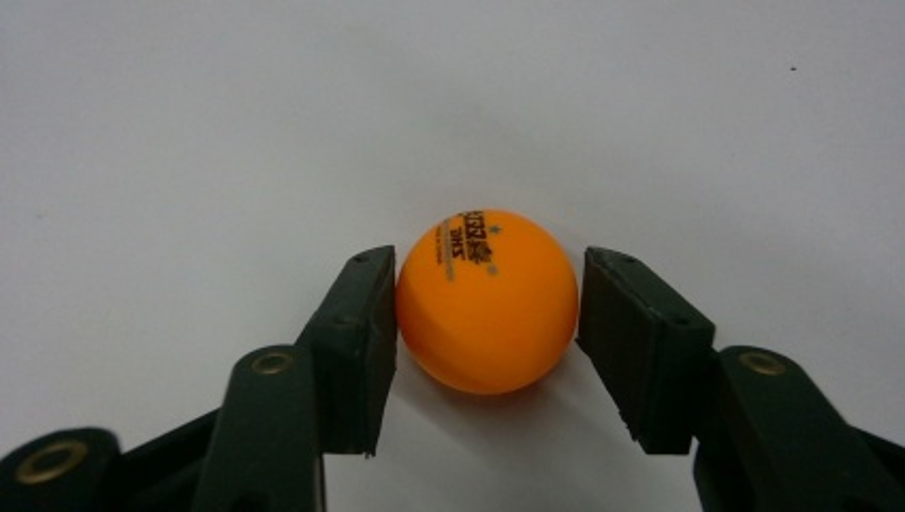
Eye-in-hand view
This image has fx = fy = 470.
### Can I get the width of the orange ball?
The orange ball: about 3.4 centimetres.

